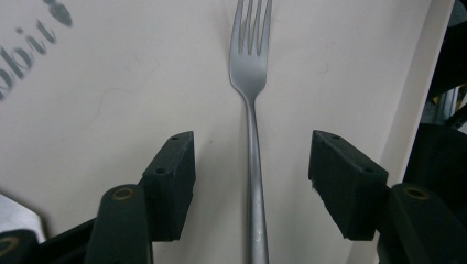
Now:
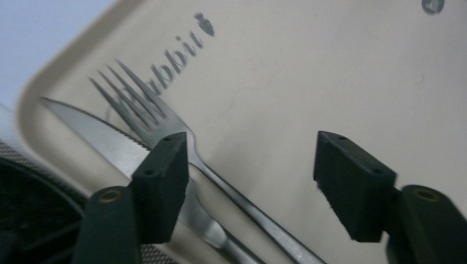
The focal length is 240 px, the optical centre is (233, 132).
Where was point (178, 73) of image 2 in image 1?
[21, 77]
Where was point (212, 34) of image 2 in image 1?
[68, 24]
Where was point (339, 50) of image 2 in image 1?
[234, 37]
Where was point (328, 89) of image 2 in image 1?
[218, 86]
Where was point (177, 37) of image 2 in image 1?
[19, 30]
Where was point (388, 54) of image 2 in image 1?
[290, 40]
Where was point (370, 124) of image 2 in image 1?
[266, 123]
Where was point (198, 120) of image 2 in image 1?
[50, 137]
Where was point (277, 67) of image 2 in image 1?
[155, 63]
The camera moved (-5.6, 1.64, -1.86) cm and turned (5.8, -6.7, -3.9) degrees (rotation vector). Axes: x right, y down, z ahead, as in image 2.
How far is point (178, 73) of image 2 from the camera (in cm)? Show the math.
Same point in image 1: (21, 77)
Lens distortion: small
Without the rotation = (21, 77) rotated by (-5.8, 6.7, 3.9) degrees = (73, 94)
Disparity in x = 73 - 178 = -105 px
Pixels from centre = 73 - 233 = -160 px
Depth = (focal length × move right - pixels from centre × move ahead) / disparity = (240 × (-5.6) - (-160) × (-1.86)) / (-105) = (-1344 - 297.6) / (-105) = -1641.6 / (-105) = 15.6 cm
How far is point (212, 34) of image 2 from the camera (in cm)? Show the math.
Same point in image 1: (68, 24)
Lens distortion: small
Without the rotation = (68, 24) rotated by (-5.8, 6.7, 3.9) degrees = (118, 49)
Disparity in x = 118 - 212 = -94 px
Pixels from centre = 118 - 233 = -115 px
Depth = (focal length × move right - pixels from centre × move ahead) / disparity = (240 × (-5.6) - (-115) × (-1.86)) / (-94) = (-1344 - 213.9) / (-94) = -1557.9 / (-94) = 16.6 cm
